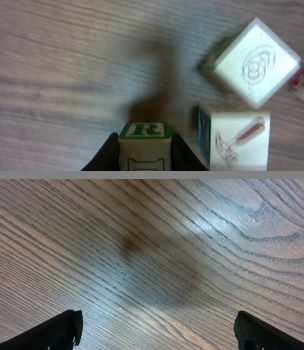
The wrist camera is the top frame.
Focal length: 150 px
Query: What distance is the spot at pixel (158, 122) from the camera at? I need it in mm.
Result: 111mm
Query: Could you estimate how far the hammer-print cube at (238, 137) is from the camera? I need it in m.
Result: 0.079m
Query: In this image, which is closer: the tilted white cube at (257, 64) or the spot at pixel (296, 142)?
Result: the tilted white cube at (257, 64)
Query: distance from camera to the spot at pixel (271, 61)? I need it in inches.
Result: 2.9in
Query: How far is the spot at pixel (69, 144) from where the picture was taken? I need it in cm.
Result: 11.8cm
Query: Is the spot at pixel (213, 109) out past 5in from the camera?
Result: no
